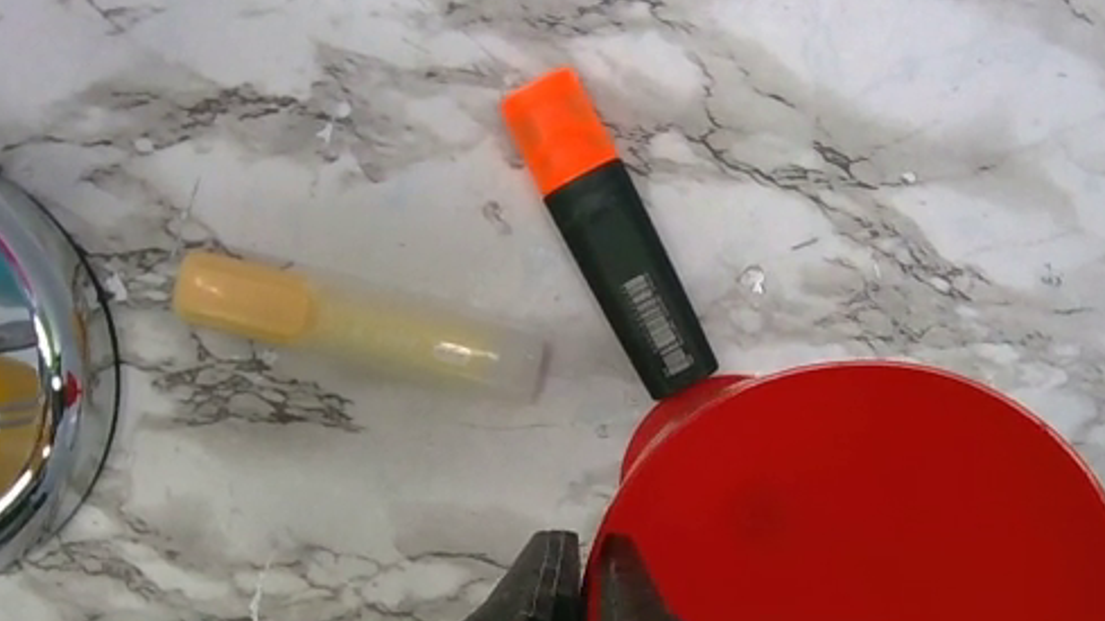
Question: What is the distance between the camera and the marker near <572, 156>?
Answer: About 27 centimeters

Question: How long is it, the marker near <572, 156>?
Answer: About 10 centimeters

